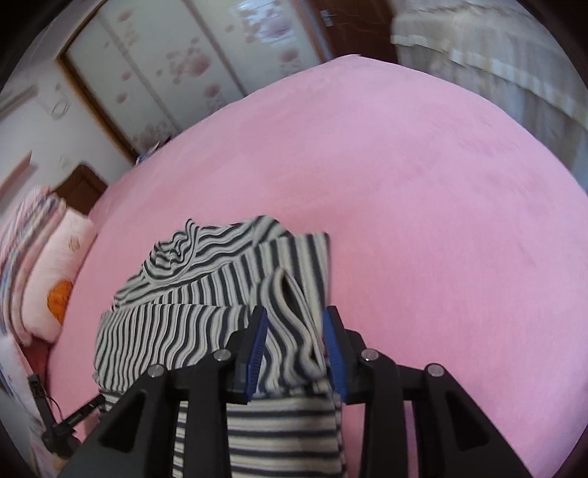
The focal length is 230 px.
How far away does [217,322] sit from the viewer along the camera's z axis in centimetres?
21.8

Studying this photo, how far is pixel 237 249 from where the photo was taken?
263mm

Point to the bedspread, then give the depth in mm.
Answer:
[422,202], 207 mm

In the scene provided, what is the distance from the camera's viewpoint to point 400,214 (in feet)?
0.69

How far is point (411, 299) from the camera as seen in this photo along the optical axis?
0.16 metres

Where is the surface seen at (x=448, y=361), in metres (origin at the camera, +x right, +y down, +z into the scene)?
(0.114, 0.080, 0.124)

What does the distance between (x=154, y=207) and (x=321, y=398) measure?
61.7 centimetres

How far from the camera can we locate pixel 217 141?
0.64 meters

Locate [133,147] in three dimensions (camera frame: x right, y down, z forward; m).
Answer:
(-1.675, -1.088, 1.693)

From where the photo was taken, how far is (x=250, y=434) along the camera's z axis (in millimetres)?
141

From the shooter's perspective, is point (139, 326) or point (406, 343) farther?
point (139, 326)

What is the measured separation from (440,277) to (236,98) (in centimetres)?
198.2

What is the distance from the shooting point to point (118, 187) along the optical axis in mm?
1155

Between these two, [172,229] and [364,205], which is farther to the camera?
[172,229]

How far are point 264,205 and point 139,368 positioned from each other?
0.29 m

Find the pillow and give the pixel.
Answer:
(59, 279)

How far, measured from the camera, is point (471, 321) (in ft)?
0.43

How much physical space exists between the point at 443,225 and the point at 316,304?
14.4 centimetres
